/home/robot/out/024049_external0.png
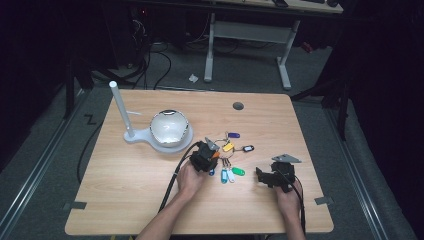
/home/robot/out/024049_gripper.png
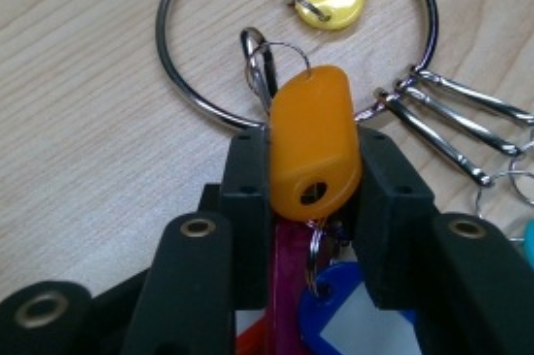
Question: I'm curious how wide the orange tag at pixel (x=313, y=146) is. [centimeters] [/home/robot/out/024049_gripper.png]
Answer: The true width of the orange tag at pixel (x=313, y=146) is 1.8 cm.

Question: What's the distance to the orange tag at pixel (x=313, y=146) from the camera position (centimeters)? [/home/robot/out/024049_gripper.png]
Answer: Relative to the camera, the orange tag at pixel (x=313, y=146) sits at a depth of 8.4 cm.

